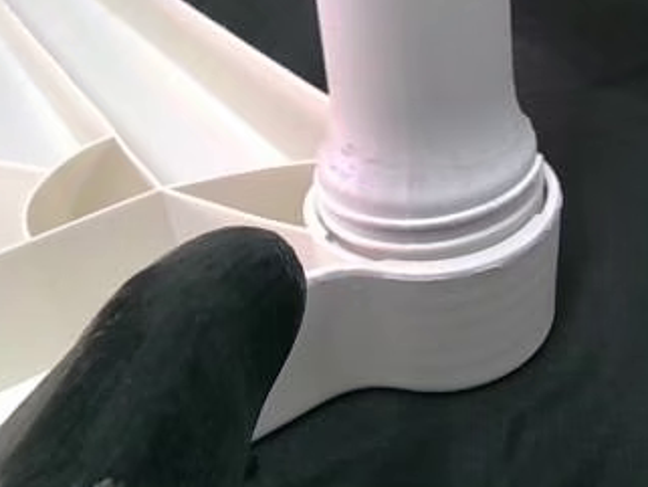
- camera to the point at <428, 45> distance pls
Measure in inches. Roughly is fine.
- About 5 in
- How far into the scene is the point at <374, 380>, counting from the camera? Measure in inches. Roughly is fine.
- About 7 in
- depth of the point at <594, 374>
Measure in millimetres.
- About 165 mm
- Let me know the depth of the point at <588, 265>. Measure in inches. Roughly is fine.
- About 8 in
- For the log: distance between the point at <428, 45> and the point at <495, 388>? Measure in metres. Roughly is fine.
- About 0.07 m
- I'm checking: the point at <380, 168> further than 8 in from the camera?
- No
